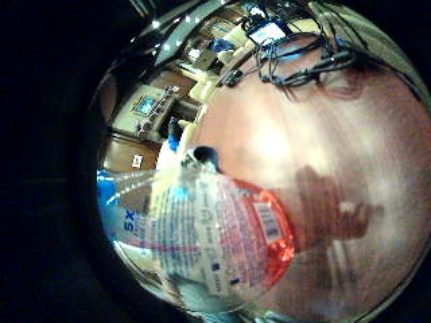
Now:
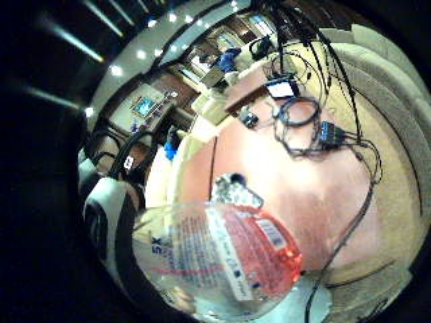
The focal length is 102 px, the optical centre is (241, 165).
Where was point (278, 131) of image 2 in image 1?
[266, 72]
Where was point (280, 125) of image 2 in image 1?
[269, 66]
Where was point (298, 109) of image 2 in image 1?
[290, 45]
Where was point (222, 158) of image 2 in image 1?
[207, 131]
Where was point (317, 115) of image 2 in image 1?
[315, 41]
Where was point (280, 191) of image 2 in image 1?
[273, 155]
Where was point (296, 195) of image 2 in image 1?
[311, 159]
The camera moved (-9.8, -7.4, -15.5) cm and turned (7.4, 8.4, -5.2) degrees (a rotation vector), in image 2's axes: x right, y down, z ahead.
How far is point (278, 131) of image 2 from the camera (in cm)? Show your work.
Same point in image 1: (266, 72)
Lens distortion: too large to triangulate
Estimated depth ≈ 39.8 cm
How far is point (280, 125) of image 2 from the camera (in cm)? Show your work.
Same point in image 1: (269, 66)
Lens distortion: too large to triangulate
Estimated depth ≈ 40.0 cm
